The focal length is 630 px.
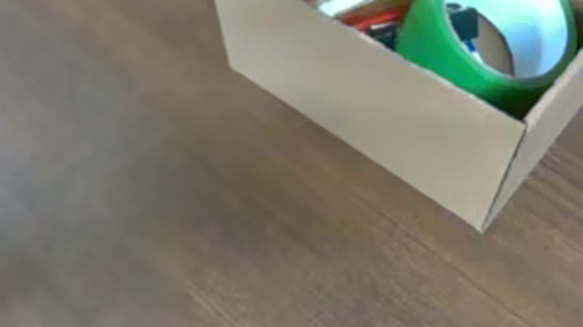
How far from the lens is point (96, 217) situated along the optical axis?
1.194 feet

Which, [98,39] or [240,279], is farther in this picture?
[98,39]

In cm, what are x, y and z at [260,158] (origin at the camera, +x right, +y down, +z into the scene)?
(-1.8, -0.3, 37.9)

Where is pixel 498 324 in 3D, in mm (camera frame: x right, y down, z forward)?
(106, 82, 318)

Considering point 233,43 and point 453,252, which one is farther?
point 233,43

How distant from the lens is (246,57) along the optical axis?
1.282 ft

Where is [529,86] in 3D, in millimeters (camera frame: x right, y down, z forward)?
(124, -40, 328)

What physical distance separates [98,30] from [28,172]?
0.382ft

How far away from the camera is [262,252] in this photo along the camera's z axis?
34.7 centimetres

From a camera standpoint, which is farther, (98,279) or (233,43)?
(233,43)

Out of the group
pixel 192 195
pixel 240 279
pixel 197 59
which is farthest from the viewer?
pixel 197 59

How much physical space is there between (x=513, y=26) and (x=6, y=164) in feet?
1.041

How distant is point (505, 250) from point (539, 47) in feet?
0.398

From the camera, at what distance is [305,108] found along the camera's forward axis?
387 mm

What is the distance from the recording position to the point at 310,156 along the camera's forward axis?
1.240ft

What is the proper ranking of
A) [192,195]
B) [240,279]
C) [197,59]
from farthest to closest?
1. [197,59]
2. [192,195]
3. [240,279]

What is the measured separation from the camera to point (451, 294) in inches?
12.90

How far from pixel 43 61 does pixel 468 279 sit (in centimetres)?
30.7

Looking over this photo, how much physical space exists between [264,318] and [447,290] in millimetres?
97

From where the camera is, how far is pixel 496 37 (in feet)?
1.326

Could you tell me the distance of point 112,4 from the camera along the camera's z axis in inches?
17.87

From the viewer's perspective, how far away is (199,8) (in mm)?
447
